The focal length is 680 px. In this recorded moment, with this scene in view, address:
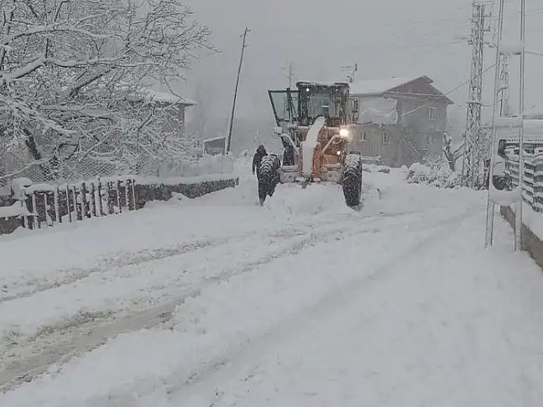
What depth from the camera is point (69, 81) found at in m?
16.6

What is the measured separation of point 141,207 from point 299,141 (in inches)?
183

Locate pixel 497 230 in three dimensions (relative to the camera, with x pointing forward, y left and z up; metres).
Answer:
(12.98, -4.37, -0.53)

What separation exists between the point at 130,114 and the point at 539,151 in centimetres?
1017

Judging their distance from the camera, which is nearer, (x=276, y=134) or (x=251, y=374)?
(x=251, y=374)

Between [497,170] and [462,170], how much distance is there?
2045 centimetres

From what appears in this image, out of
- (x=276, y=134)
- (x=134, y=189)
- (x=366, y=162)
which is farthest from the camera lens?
(x=366, y=162)

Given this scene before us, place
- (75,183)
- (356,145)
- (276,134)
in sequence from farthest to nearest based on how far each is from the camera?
(356,145), (276,134), (75,183)

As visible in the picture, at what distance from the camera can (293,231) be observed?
12325mm

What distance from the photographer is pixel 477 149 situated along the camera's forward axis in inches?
1265

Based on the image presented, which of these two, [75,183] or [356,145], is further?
[356,145]

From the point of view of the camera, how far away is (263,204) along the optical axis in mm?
17261

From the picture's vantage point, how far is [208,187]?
2306 cm

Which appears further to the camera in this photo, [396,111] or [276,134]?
[396,111]

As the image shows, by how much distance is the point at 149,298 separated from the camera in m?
7.03

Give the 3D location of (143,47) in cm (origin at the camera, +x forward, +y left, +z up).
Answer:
(1663, 313, 383)

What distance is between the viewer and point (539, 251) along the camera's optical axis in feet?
29.5

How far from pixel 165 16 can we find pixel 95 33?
2.09 meters

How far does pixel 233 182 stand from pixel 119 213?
10553 millimetres

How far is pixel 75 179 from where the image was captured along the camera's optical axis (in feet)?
57.7

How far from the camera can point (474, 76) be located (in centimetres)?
3274

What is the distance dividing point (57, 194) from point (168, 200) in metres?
5.92

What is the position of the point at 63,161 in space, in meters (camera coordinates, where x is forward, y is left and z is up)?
(17.31, 5.29, 1.07)
